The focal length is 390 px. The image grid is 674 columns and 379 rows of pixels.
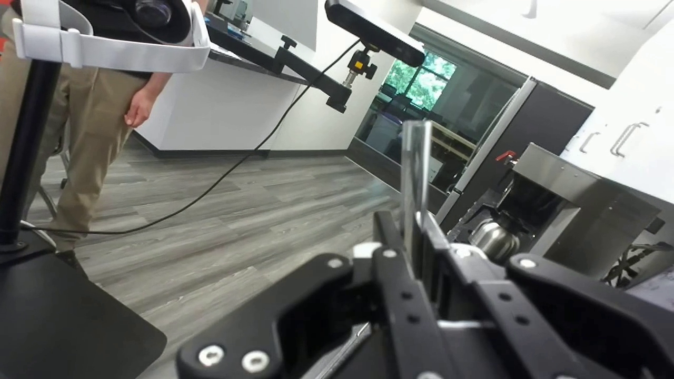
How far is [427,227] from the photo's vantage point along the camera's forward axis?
0.15m

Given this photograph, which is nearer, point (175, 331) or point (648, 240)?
point (648, 240)

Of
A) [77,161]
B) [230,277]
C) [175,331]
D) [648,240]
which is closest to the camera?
[648,240]

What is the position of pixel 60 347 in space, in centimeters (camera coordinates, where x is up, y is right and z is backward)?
(-18.3, -32.4, -45.4)

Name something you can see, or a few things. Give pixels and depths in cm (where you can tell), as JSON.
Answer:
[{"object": "tall dark panel", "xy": [537, 137]}, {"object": "white counter block", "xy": [226, 110], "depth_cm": 297.6}, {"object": "window", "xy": [422, 87]}]

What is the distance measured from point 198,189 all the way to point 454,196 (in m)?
1.87

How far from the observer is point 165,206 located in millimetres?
2320

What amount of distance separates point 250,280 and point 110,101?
45.73 inches

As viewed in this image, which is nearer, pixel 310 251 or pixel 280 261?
pixel 280 261

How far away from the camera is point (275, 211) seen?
9.492 ft

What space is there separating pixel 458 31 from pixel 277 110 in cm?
248.3

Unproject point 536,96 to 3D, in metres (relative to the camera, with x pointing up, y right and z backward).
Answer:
(0.649, 1.361, -2.632)

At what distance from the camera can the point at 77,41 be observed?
1.305 feet

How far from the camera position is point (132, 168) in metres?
2.53

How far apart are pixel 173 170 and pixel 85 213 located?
1291mm

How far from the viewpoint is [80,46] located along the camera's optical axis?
15.78 inches

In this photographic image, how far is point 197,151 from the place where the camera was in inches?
119.56

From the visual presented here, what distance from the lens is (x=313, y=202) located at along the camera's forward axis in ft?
10.98
